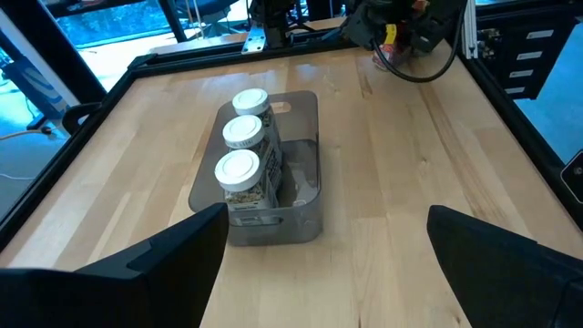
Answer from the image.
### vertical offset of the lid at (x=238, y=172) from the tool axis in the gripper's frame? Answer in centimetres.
Down 4.4 centimetres.

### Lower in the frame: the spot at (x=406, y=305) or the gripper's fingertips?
The spot at (x=406, y=305).

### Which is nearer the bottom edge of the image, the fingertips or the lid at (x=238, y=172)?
The fingertips.

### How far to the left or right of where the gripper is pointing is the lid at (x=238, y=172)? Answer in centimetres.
Left 6.3 centimetres.

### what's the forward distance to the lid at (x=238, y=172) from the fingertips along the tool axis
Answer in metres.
0.163 metres.

